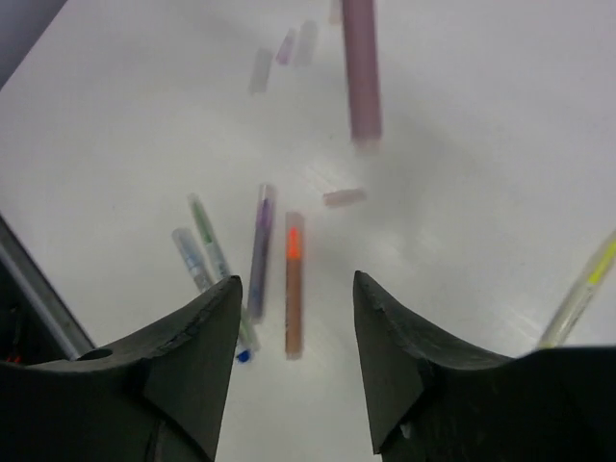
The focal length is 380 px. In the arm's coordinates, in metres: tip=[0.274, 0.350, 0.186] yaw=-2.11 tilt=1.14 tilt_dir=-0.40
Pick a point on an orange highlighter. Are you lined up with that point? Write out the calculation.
Orange highlighter: pixel (294, 220)
Spot straight below the gripper: (363, 306)
Gap right in the picture ≈ -0.055 m
Gap up in the picture ≈ 0.073 m
Picture right, in the arm's axes = (cos(yaw), sin(yaw)) = (cos(-2.11), sin(-2.11)) = (-0.513, -0.858)
Picture up, in the arm's axes = (-sin(yaw), cos(yaw)) = (0.858, -0.513)
Move = gap right * picture right + gap up * picture up = -0.055 * (-0.513, -0.858) + 0.073 * (0.858, -0.513) = (0.091, 0.010) m
Goal = tip + move = (0.274, 0.350) + (0.091, 0.010) = (0.365, 0.360) m
Distance to move = sqrt(0.091^2 + 0.010^2) = 0.092 m
Lined up (within 0.02 m)? 0.092 >= 0.02, so no
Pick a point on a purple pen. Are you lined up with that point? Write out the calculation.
Purple pen: pixel (266, 190)
Spot straight below the gripper: (363, 306)
Gap right in the picture ≈ -0.080 m
Gap up in the picture ≈ 0.103 m
Picture right, in the arm's axes = (cos(yaw), sin(yaw)) = (cos(-2.11), sin(-2.11)) = (-0.513, -0.858)
Picture up, in the arm's axes = (-sin(yaw), cos(yaw)) = (0.858, -0.513)
Move = gap right * picture right + gap up * picture up = -0.080 * (-0.513, -0.858) + 0.103 * (0.858, -0.513) = (0.129, 0.016) m
Goal = tip + move = (0.274, 0.350) + (0.129, 0.016) = (0.403, 0.366) m
Distance to move = sqrt(0.129^2 + 0.016^2) = 0.130 m
Lined up (within 0.02 m)? 0.130 >= 0.02, so no
